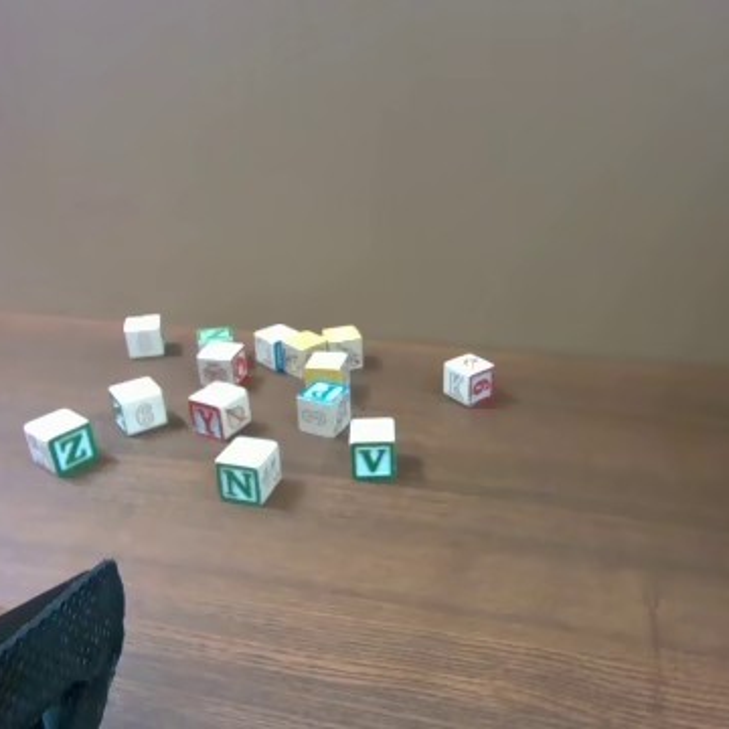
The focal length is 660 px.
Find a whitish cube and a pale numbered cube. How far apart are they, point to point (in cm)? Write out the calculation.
Whitish cube: at (322, 397), depth ≈ 48.4 cm
Pale numbered cube: at (219, 401), depth ≈ 47.7 cm
Difference across the image ≈ 7.4 cm
Depth difference = 48.4 - 47.7 = 0.7 cm
Straight-line distance = √(difference across the image² + depth difference²) = √(7.4² + 0.7²) = 7.4 cm
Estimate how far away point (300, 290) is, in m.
0.65
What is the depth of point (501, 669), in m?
0.31
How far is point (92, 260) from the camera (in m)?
0.67
